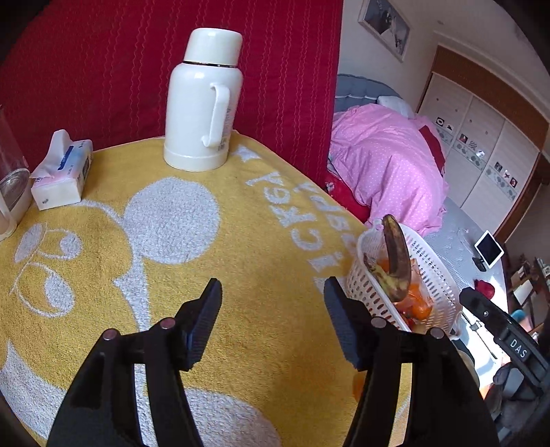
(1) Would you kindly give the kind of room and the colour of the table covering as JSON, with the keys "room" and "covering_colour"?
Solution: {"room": "bedroom", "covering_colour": "yellow"}
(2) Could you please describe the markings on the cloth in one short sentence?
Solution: The cloth has pale rounded shapes, curling lines and lettering on it.
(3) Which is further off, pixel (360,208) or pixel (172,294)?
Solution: Pixel (360,208).
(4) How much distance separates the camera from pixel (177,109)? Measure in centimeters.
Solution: 26.5 centimetres.
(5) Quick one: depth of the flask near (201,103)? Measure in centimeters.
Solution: 25.7 centimetres.
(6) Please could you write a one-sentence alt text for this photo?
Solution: Black gripper fingers reach over a table holding a white vacuum jug, a tissue pack and a basket of fruit, with a bed behind.
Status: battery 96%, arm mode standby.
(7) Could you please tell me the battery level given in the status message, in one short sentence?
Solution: The battery level is 96%.
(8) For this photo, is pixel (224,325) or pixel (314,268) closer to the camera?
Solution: Pixel (224,325).
